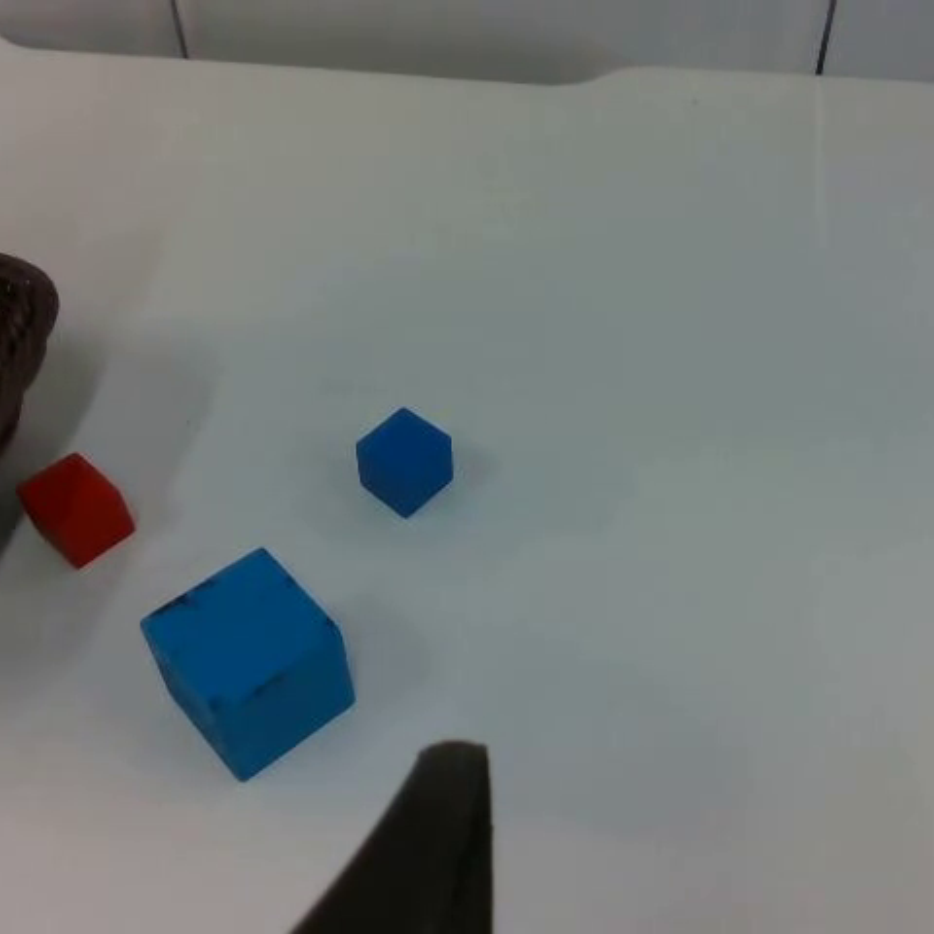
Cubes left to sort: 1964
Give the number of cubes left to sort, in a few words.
1964 cubes
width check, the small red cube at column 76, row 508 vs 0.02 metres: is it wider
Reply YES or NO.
YES
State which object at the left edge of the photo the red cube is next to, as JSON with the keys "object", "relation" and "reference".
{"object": "red cube", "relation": "next to", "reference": "dark brown object with a rounded rim"}
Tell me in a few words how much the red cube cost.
Can't tell from the photo
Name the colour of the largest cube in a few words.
Blue
